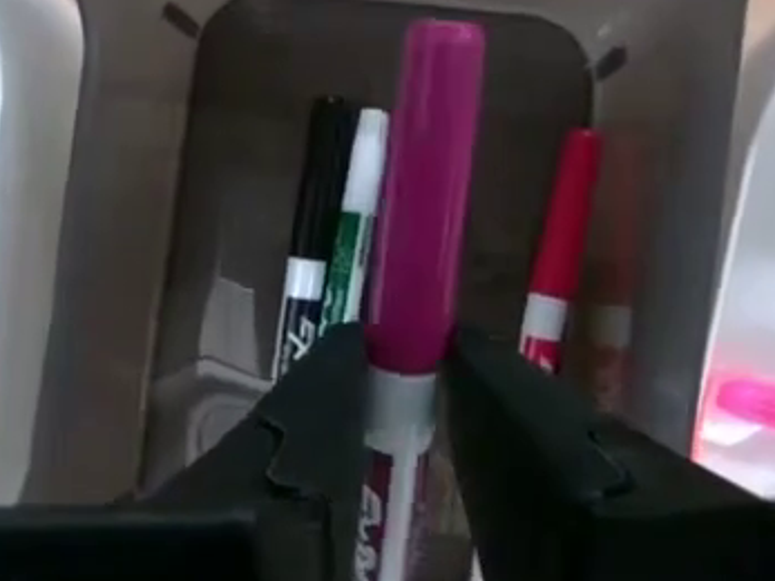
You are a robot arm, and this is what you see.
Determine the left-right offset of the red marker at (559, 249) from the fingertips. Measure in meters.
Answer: right: 0.048 m
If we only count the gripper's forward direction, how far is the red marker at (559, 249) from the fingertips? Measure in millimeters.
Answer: 86 mm
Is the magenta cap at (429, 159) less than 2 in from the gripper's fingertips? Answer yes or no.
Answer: yes
